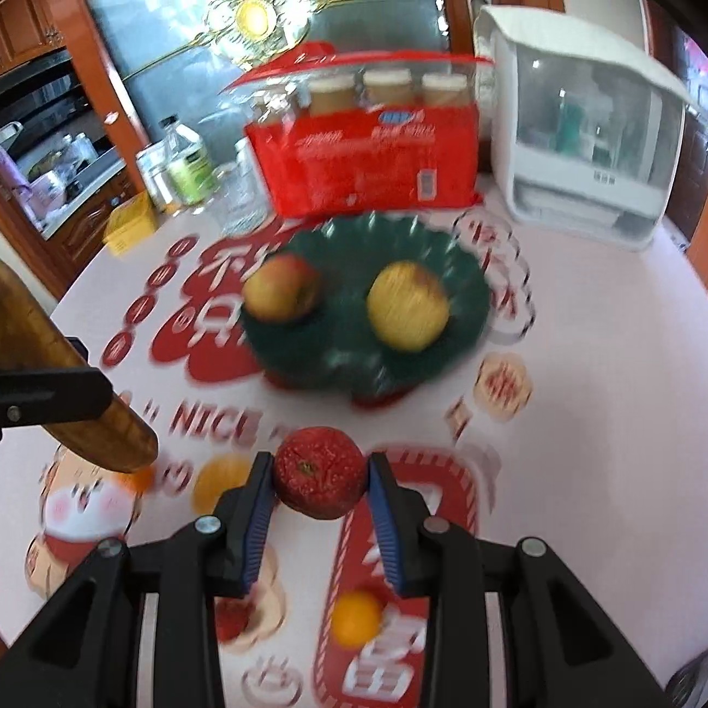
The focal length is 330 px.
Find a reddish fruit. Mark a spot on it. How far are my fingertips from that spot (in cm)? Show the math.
Where the fingertips would meet: pixel (323, 465), depth: about 12.9 cm
Reddish fruit: pixel (320, 470), depth: about 10.5 cm
Forward = object depth - fingertip depth = 10.5 - 12.9 = -2.4 cm
Right of the fingertips: about -0.1 cm
Down from the fingertips: about -0.5 cm
Total distance = sqrt(forward^2 + right^2 + down^2) = sqrt((-2.4)^2 + (-0.1)^2 + (-0.5)^2) = 2.5 cm
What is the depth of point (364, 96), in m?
0.28
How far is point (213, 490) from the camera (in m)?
0.20
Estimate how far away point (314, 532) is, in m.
0.22
